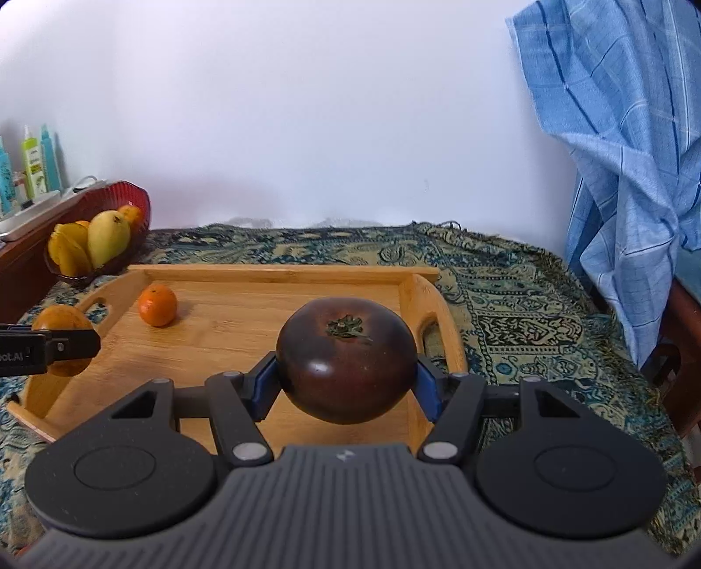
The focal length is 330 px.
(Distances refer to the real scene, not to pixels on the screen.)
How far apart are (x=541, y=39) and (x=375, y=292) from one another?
1.616 feet

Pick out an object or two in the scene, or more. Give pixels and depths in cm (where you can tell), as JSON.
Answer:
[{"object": "orange", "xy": [61, 326]}, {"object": "dark purple tomato-like fruit", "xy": [346, 359], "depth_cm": 11.2}]

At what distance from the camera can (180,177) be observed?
583 millimetres

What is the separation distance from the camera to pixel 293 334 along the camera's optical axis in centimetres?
12.3

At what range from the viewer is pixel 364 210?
0.58 meters

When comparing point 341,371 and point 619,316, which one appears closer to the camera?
point 341,371

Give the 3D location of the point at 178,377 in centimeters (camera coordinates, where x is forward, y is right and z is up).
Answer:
(22.9, -13.4, -7.9)

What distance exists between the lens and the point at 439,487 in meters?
0.05

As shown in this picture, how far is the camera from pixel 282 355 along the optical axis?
0.397 ft

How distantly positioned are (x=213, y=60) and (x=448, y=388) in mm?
631

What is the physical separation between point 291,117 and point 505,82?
0.38 meters

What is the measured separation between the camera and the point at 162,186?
593mm

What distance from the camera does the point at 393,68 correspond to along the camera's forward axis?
0.45m

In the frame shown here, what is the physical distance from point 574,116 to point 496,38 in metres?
0.18

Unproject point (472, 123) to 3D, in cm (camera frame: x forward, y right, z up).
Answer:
(48.4, 21.3, 26.6)

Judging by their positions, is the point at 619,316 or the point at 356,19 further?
the point at 356,19

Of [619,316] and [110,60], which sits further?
[110,60]

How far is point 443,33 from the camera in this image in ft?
1.34
